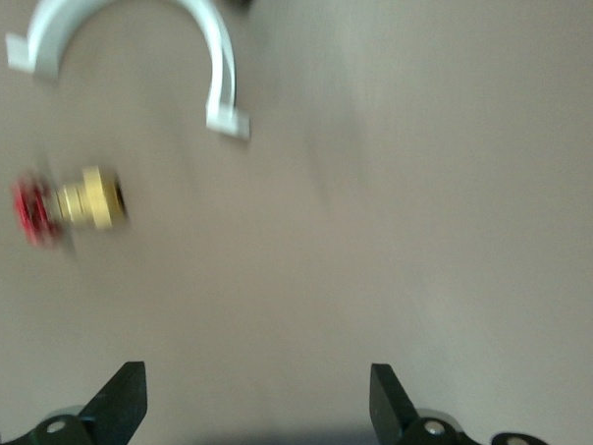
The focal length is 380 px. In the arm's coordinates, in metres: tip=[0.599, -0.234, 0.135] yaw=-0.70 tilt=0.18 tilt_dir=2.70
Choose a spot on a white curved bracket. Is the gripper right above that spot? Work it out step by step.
White curved bracket: pixel (35, 54)
Spot straight below the gripper: (299, 294)
Error right in the image ~ -0.197 m
Error up in the image ~ 0.190 m
Image right, in the arm's axes = (cos(yaw), sin(yaw)) = (cos(-0.70), sin(-0.70)) = (0.765, -0.644)
Image up, in the arm's axes = (-sin(yaw), cos(yaw)) = (0.644, 0.765)
Move = error right * image right + error up * image up = -0.197 * (0.765, -0.644) + 0.190 * (0.644, 0.765) = (-0.028, 0.272) m
New position = tip + move = (0.599, -0.234) + (-0.028, 0.272) = (0.571, 0.038) m
Length of the move = sqrt((-0.028)**2 + 0.272**2) = 0.273 m
Lined up (within 0.02 m)? 0.273 >= 0.02, so no
